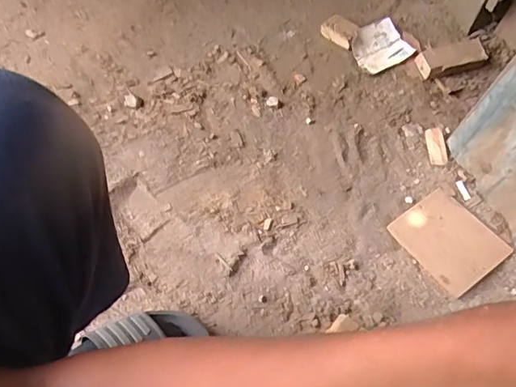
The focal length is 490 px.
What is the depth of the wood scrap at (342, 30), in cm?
93.6
